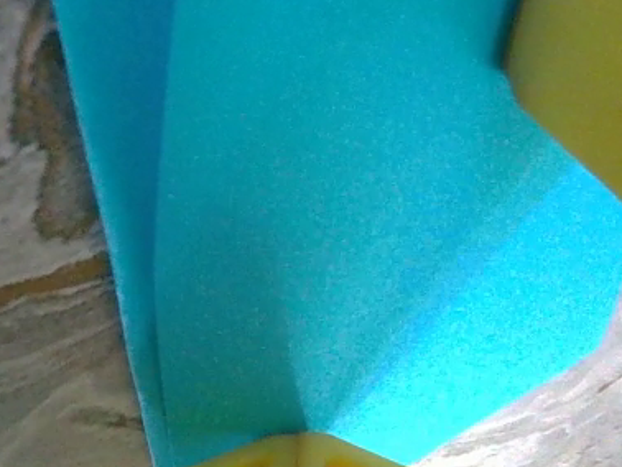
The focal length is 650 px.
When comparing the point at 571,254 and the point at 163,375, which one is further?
the point at 571,254

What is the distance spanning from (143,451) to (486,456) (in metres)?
0.086

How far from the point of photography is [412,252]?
0.274ft

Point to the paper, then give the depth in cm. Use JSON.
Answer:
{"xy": [372, 212], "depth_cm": 7.6}

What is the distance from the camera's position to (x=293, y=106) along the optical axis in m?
0.062

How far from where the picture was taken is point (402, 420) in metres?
0.105

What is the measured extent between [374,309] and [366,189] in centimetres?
1.9

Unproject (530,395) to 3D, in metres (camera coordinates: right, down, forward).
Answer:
(0.044, 0.033, 0.133)

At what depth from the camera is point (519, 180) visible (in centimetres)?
8.8

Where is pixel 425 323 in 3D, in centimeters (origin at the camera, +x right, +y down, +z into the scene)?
(1.6, 1.3, 9.4)

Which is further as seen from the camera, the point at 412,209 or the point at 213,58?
the point at 412,209

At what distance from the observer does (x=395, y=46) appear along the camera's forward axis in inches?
2.56

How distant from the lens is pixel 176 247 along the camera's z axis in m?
0.062

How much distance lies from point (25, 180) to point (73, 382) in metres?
0.023

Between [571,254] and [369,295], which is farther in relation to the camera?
[571,254]

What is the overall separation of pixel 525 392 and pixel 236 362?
0.253 ft

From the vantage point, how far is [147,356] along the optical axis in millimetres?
67

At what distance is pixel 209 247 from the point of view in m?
0.065
